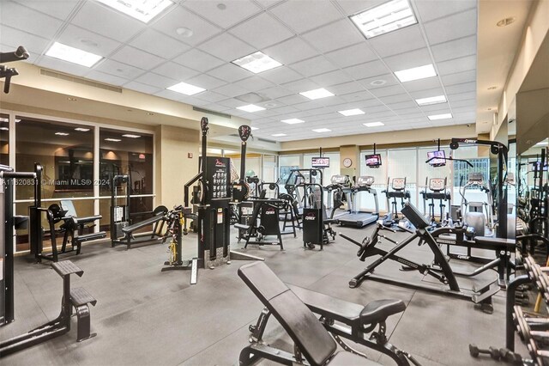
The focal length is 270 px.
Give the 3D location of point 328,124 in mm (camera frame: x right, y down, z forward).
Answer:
(1911, -2061, 9461)

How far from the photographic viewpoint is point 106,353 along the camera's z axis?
7.66 ft

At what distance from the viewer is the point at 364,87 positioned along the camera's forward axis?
5680 millimetres

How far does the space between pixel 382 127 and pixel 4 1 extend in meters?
9.90

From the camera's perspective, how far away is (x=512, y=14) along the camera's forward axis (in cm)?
277

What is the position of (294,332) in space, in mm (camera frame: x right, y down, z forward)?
(136, 1010, 1819)

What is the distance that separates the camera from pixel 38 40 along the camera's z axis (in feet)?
12.1

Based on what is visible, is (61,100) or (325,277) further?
(61,100)

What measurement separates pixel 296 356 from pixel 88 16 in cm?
421

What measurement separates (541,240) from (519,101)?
1865 millimetres

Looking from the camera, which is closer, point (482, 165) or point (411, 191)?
point (482, 165)

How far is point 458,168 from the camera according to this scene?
9992 millimetres

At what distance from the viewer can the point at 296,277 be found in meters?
4.10

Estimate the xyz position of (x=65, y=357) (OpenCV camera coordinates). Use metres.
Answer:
(-1.78, 1.49, 2.29)

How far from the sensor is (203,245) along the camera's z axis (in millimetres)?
4547

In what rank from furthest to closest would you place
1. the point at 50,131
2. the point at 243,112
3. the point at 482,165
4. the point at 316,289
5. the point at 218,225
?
the point at 482,165, the point at 243,112, the point at 50,131, the point at 218,225, the point at 316,289

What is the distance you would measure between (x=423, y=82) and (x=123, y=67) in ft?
18.4

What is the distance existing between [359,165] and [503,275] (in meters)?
8.49

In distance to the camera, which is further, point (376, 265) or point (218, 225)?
point (218, 225)

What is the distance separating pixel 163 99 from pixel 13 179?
3861mm

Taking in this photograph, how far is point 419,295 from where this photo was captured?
345 centimetres

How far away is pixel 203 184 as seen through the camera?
4.55 metres

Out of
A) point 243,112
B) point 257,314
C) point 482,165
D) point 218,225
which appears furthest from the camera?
point 482,165
